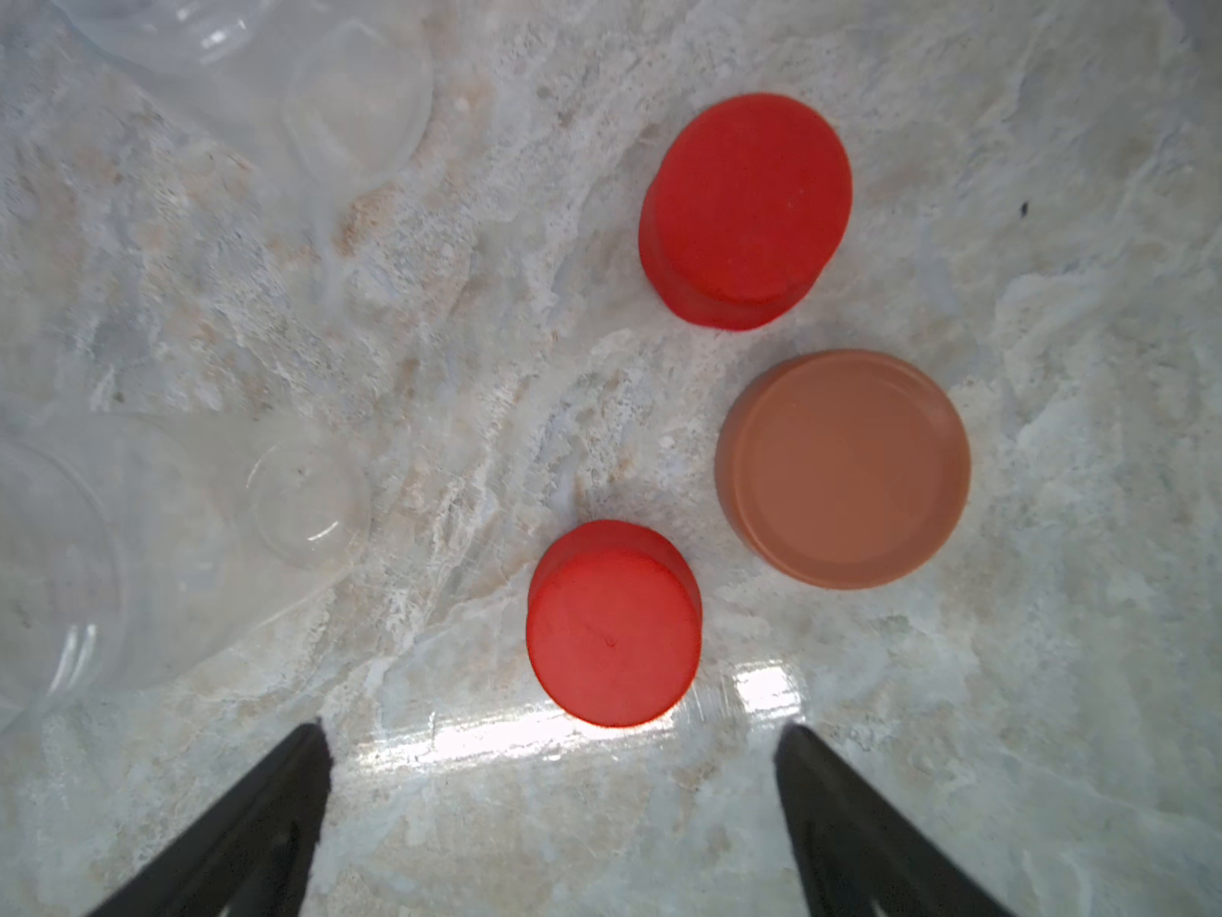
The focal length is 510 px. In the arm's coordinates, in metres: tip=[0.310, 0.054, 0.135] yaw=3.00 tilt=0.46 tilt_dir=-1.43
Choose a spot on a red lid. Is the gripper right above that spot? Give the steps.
Red lid: at (612, 627)
Spot straight below the gripper: (595, 608)
Offset right in the image ~ 0.007 m
Offset up in the image ~ -0.006 m
Image right, in the arm's axes = (cos(yaw), sin(yaw)) = (cos(3.00), sin(3.00)) = (-0.990, 0.141)
Image up, in the arm's axes = (-sin(yaw), cos(yaw)) = (-0.141, -0.990)
Move = offset right * image right + offset up * image up = 0.007 * (-0.990, 0.141) + (-0.006) * (-0.141, -0.990) = (-0.006, 0.007) m
New position = tip + move = (0.310, 0.054) + (-0.006, 0.007) = (0.304, 0.061) m
Length of the move = sqrt((-0.006)**2 + 0.007**2) = 0.009 m
Lined up (within 0.02 m)? 0.009 < 0.02, so yes
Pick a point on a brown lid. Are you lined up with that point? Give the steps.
Brown lid: at (841, 468)
Spot straight below the gripper: (595, 608)
Offset right in the image ~ 0.087 m
Offset up in the image ~ 0.046 m
Image right, in the arm's axes = (cos(yaw), sin(yaw)) = (cos(3.00), sin(3.00)) = (-0.990, 0.141)
Image up, in the arm's axes = (-sin(yaw), cos(yaw)) = (-0.141, -0.990)
Move = offset right * image right + offset up * image up = 0.087 * (-0.990, 0.141) + 0.046 * (-0.141, -0.990) = (-0.093, -0.033) m
New position = tip + move = (0.310, 0.054) + (-0.093, -0.033) = (0.217, 0.021) m
Length of the move = sqrt((-0.093)**2 + (-0.033)**2) = 0.099 m
Lined up (within 0.02 m)? 0.099 >= 0.02, so no
